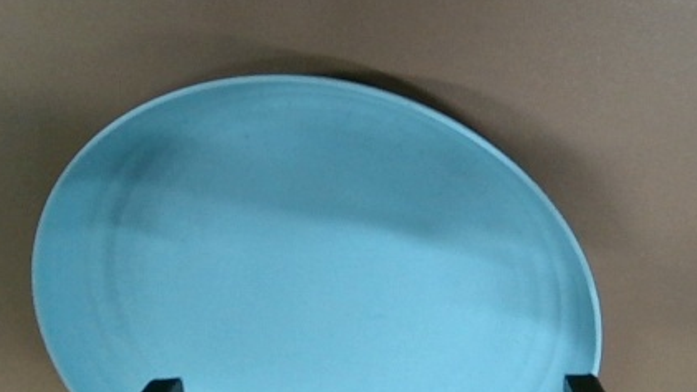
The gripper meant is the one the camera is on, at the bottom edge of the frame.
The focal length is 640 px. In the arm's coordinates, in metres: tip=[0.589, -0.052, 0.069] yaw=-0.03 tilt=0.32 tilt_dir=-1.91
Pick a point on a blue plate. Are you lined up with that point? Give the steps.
Blue plate: at (366, 296)
Where the gripper would land: (406, 241)
Offset right in the image ~ -0.015 m
Offset up in the image ~ -0.024 m
Image right, in the arm's axes = (cos(yaw), sin(yaw)) = (cos(-0.03), sin(-0.03)) = (1.000, -0.030)
Image up, in the arm's axes = (-sin(yaw), cos(yaw)) = (0.030, 1.000)
Move = offset right * image right + offset up * image up = -0.015 * (1.000, -0.030) + (-0.024) * (0.030, 1.000) = (-0.016, -0.024) m
Target = tip + move = (0.589, -0.052) + (-0.016, -0.024) = (0.573, -0.076) m
Distance to move = sqrt((-0.016)**2 + (-0.024)**2) = 0.029 m
Lined up (within 0.02 m)? 0.029 >= 0.02, so no
